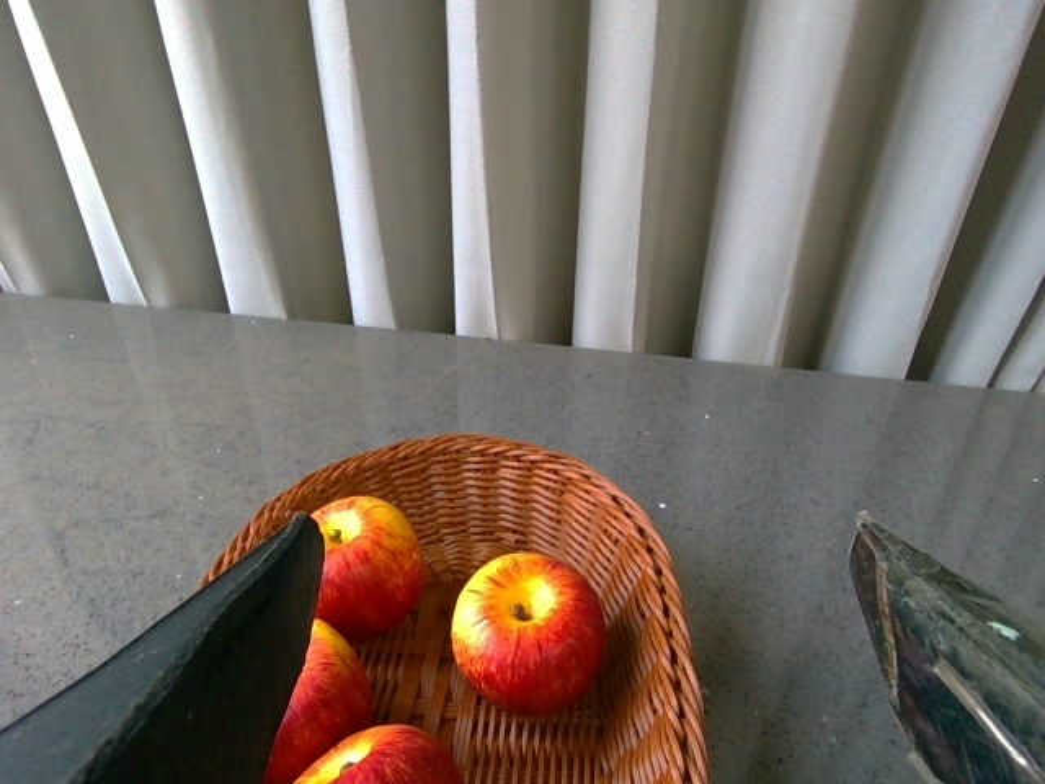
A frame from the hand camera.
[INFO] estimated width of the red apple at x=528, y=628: 2.8 inches
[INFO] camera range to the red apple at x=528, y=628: 11.2 inches
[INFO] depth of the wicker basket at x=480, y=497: 16.5 inches
